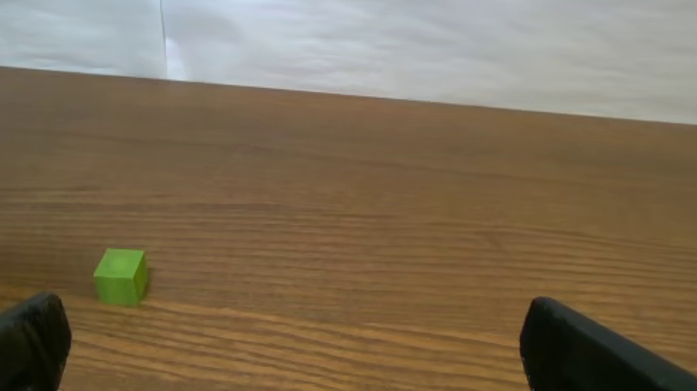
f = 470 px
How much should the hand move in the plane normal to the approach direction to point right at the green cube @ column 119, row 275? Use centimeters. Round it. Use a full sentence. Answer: To center the green cube @ column 119, row 275 on the tool axis, the gripper moves 12 cm to the left and 13 cm down.
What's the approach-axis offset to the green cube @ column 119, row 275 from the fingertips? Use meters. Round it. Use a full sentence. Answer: Along the tool axis, the green cube @ column 119, row 275 sits beyond the tool tip by 0.16 m.
